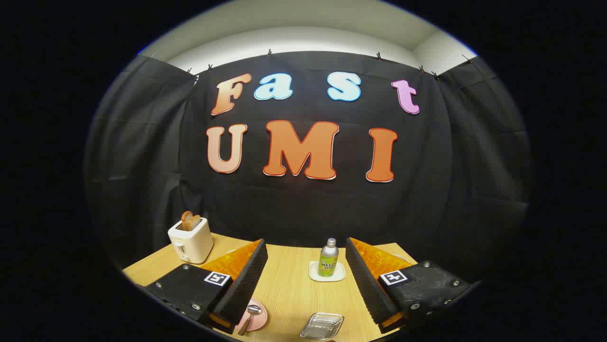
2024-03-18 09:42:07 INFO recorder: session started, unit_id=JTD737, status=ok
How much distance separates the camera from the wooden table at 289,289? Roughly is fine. Somewhere near 385mm.
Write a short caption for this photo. Gripper over a tabletop with toy-like kitchen items
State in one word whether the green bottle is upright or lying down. Upright
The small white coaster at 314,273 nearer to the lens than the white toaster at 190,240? No.
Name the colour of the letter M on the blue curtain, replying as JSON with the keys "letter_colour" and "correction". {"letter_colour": "orange", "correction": "The curtain is black, not blue."}
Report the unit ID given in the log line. The unit ID in the log line is JTD737.
